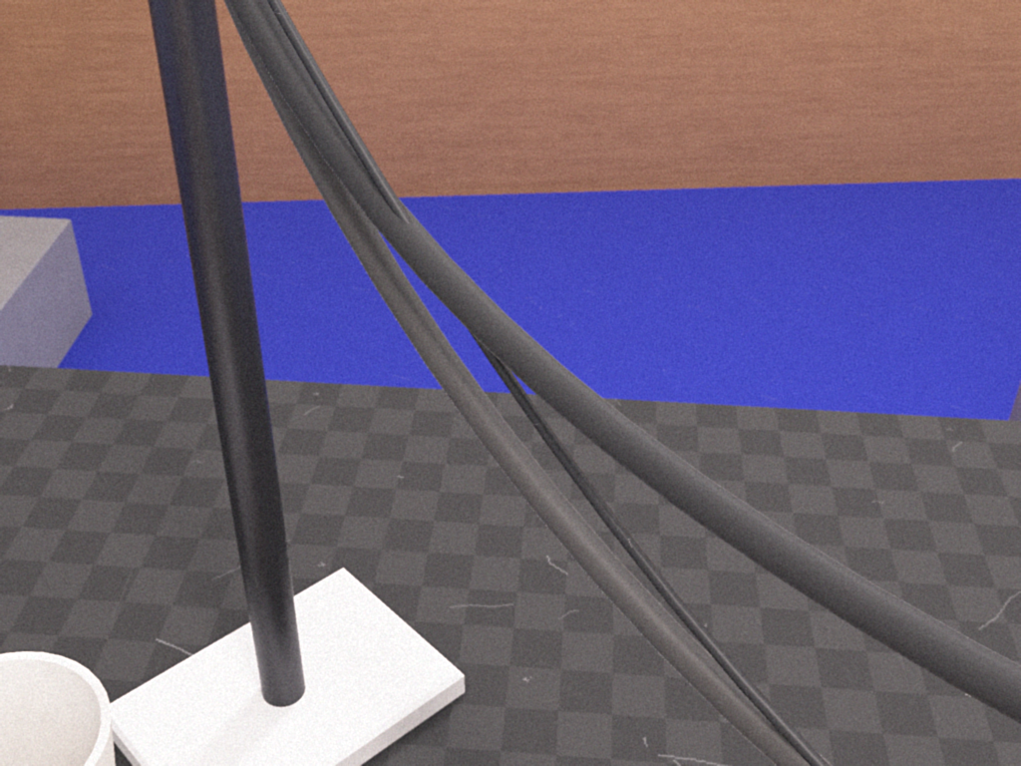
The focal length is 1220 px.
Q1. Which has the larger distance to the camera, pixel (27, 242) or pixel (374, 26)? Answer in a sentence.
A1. Pixel (374, 26) lies farther out.

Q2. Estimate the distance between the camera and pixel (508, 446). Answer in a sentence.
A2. It's roughly 1.0 ft from the lens.

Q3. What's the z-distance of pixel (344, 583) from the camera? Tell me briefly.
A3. 1.9 ft or so.

